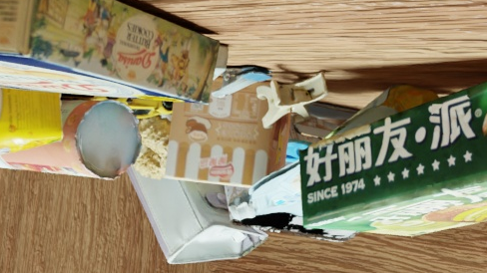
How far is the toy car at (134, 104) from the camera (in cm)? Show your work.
Edges: (62, 99), (173, 104)
Physical span across the line of sight ≈ 11.2 cm
Span in pixels = √((173 - 62)² + (104 - 99)²) = 111 px
Focal length ≈ 920 px
Distance from the camera = focal length · physical span / span in pixels = 920 · 11.2 / 111 = 92.8 cm
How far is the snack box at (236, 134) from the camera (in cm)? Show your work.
Edges: (169, 134), (289, 134)
Physical span across the line of sight ≈ 11.0 cm
Span in pixels = 289 - 169 = 120 px
Distance from the camera = focal length · physical span / span in pixels = 920 · 11.0 / 120 = 84.3 cm
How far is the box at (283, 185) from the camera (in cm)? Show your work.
Edges: (319, 104), (319, 240)
Physical span across the line of sight ≈ 15.1 cm
Span in pixels = 240 - 104 = 136 px
Distance from the camera = focal length · physical span / span in pixels = 920 · 15.1 / 136 = 102.1 cm
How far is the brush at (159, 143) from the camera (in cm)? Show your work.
Edges: (140, 146), (305, 146)
Physical span across the line of sight ≈ 16.9 cm
Span in pixels = 305 - 140 = 165 px
Distance from the camera = focal length · physical span / span in pixels = 920 · 16.9 / 165 = 94.2 cm
